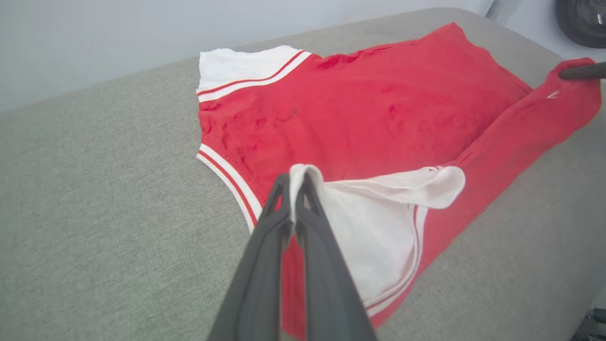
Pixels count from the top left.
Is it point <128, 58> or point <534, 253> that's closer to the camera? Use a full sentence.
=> Between point <534, 253> and point <128, 58>, the nearer to the camera turns out to be point <534, 253>.
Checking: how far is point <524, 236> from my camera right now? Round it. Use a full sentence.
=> Along the camera's viewing axis, point <524, 236> is 21cm out.
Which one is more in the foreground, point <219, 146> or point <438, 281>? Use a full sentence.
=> Point <219, 146> and point <438, 281> differ in depth, and the closer of them is point <438, 281>.
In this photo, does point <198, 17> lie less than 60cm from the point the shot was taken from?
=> yep
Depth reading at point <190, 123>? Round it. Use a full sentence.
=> From where the picture was taken, point <190, 123> is about 25cm away.
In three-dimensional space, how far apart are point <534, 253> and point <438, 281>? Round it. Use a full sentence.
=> The 3D distance between point <534, 253> and point <438, 281> comes to 11cm.
